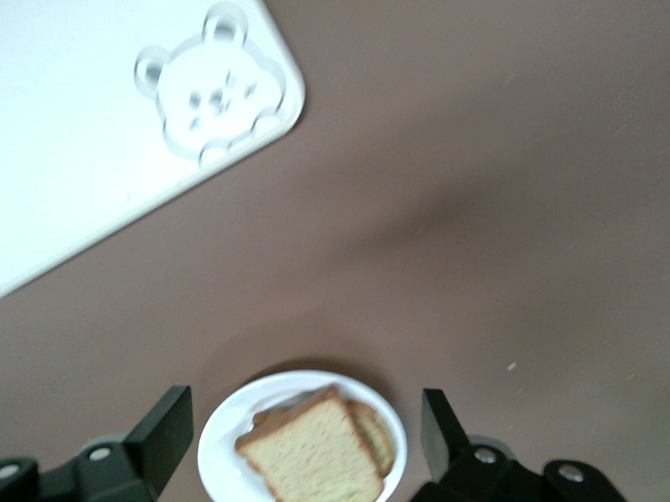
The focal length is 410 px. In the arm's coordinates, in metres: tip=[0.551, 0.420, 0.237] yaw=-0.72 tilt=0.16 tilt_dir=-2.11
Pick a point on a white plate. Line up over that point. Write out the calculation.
White plate: pixel (228, 480)
Spot straight below the gripper: (316, 245)
Gap right in the image ≈ -0.106 m
Gap up in the image ≈ -0.267 m
Image right, in the arm's axes = (cos(yaw), sin(yaw)) = (cos(-0.72), sin(-0.72)) = (0.752, -0.659)
Image up, in the arm's axes = (-sin(yaw), cos(yaw)) = (0.659, 0.752)
Move = gap right * image right + gap up * image up = -0.106 * (0.752, -0.659) + (-0.267) * (0.659, 0.752) = (-0.256, -0.131) m
Goal = tip + move = (0.551, 0.420) + (-0.256, -0.131) = (0.295, 0.289) m
Length of the move = sqrt((-0.256)^2 + (-0.131)^2) = 0.288 m
Lined up to begin with (within 0.02 m)? 0.288 >= 0.02, so no
